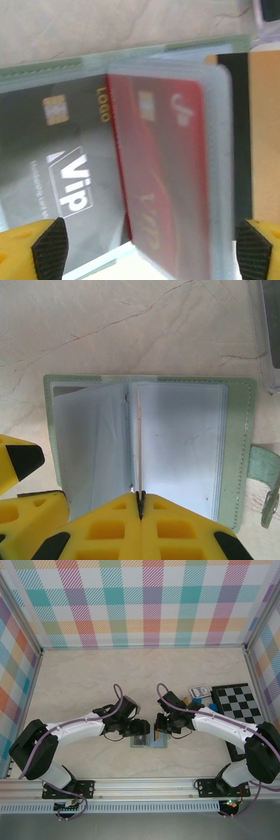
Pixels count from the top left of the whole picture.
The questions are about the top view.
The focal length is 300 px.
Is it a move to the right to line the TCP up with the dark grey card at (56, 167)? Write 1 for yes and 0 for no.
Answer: 0
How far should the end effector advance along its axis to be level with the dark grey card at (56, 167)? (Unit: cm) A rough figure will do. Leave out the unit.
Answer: 3
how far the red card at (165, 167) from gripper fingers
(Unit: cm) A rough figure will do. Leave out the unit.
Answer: 3
